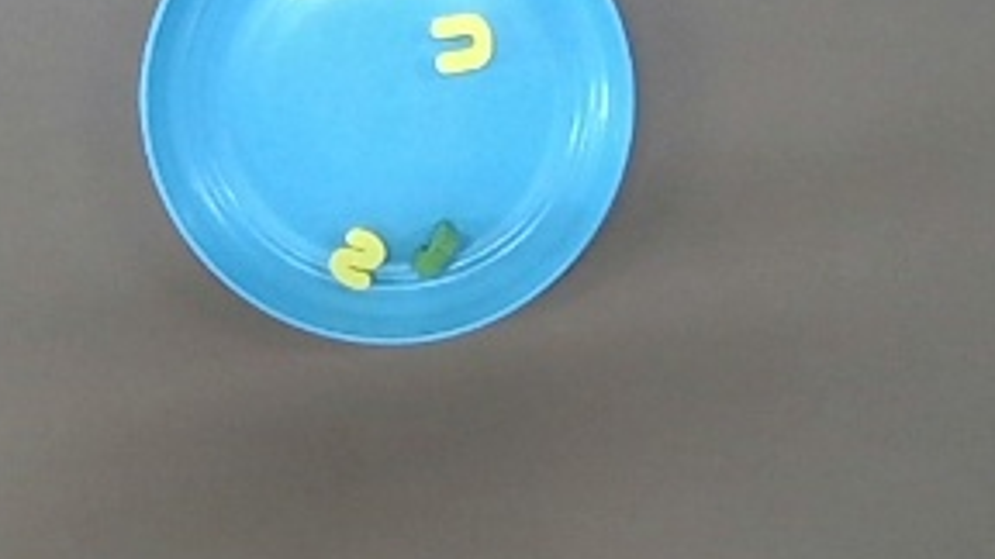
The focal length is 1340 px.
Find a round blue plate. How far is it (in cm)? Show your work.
Location: (305, 115)
Endpoints: (143, 100), (633, 100)
Size in the image = 633 - 143 = 490 px
True size ≈ 19.7 cm
Distance = focal length × true size / size in the image = 1340 × 19.7 / 490 = 53.9 cm
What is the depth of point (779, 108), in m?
0.56
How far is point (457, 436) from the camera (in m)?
0.58
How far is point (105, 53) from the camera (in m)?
0.56
